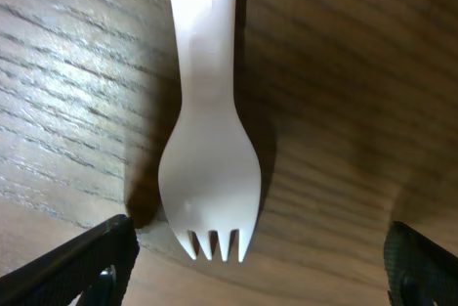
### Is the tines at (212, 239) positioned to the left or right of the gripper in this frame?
left

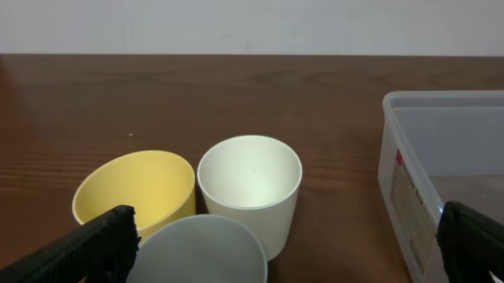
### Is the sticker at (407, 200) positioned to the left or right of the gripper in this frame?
right

